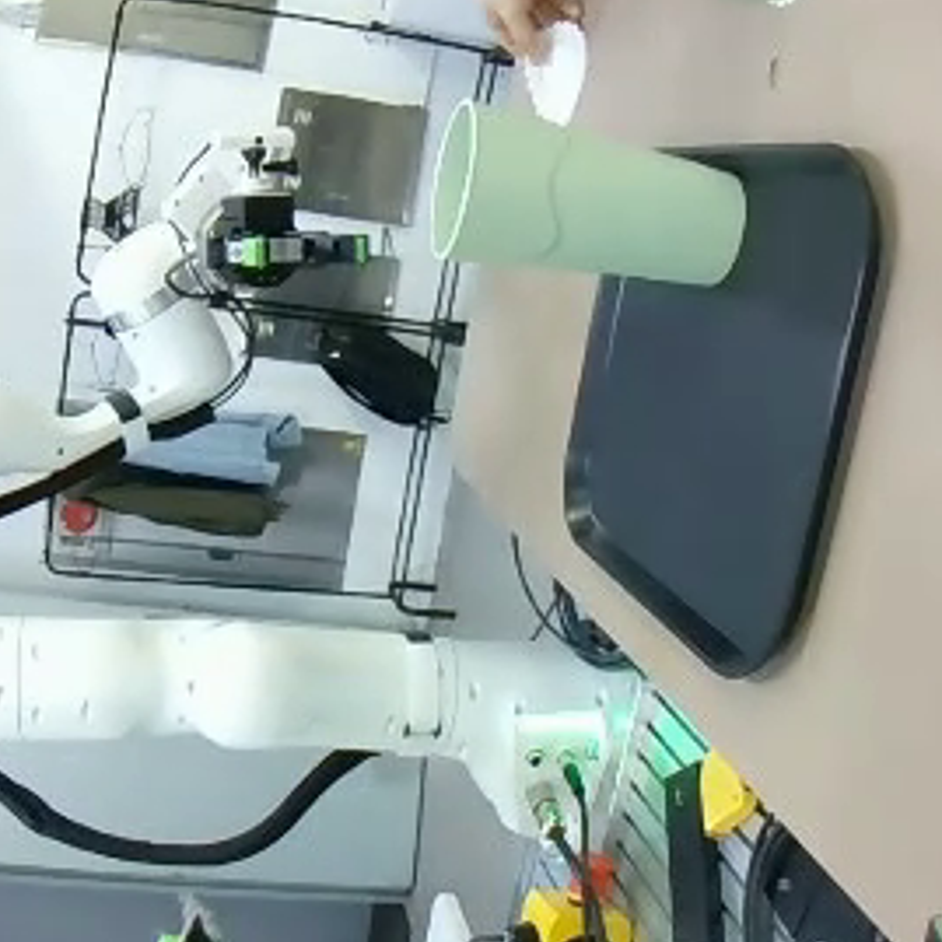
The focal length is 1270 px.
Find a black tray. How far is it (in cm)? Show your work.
Position in the image: (719, 386)
Endpoints: (670, 627), (766, 147)
Size in pixels = √((766 - 670)² + (627 - 147)²) = 490 px
Real size ≈ 26.4 cm
Depth = focal length × real size / size in pixels = 1270 × 26.4 / 490 = 68.4 cm
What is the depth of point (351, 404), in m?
4.472
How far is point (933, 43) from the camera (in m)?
0.507
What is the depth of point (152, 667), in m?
1.046
